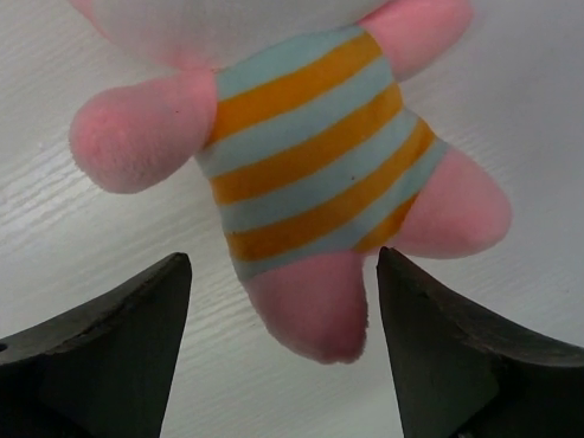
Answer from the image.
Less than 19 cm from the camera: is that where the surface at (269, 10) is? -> yep
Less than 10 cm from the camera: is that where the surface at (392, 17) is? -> nope
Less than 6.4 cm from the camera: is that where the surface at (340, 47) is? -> nope
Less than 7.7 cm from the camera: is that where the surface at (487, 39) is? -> nope
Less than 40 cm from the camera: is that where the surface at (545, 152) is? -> yep
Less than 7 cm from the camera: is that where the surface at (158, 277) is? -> nope
